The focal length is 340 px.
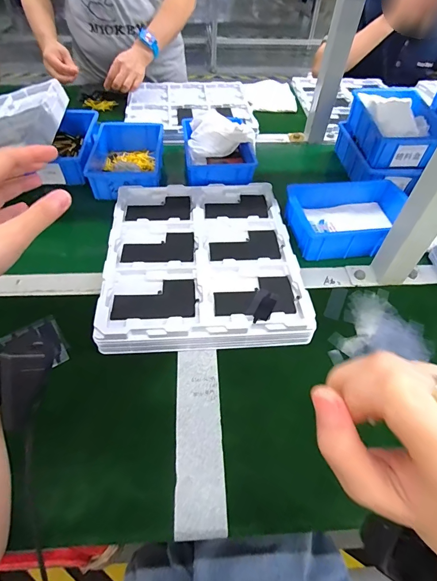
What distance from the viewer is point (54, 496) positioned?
329 millimetres

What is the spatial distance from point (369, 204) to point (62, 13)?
1.017 m

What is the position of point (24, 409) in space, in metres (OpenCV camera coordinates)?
(-0.152, 0.093, 0.263)

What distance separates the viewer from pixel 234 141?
67.6 centimetres

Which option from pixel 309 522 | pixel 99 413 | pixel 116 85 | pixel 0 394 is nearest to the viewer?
pixel 0 394

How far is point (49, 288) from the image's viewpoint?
1.671ft

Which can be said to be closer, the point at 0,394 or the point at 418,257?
the point at 0,394

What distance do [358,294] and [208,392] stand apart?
0.271m

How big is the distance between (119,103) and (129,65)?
11.2 cm

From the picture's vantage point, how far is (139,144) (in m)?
0.733

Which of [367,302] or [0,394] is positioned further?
[367,302]

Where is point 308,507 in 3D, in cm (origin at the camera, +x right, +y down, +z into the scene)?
(8.6, 20.7, 32.9)

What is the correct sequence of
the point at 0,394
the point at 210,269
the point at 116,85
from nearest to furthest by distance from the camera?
the point at 0,394 → the point at 210,269 → the point at 116,85

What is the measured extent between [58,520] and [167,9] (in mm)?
1076

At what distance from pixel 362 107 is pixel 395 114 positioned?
0.060 meters

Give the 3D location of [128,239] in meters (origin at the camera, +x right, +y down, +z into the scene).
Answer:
(-0.139, -0.080, 0.519)

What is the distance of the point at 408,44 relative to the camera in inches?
41.49

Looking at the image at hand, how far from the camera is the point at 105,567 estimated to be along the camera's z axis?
0.868 m

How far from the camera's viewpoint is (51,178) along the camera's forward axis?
2.139 ft

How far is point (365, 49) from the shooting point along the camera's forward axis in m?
1.016

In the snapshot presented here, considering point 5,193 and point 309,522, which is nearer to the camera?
point 5,193

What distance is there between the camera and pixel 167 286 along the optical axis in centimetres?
46.4

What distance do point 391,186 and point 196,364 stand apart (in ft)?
1.531
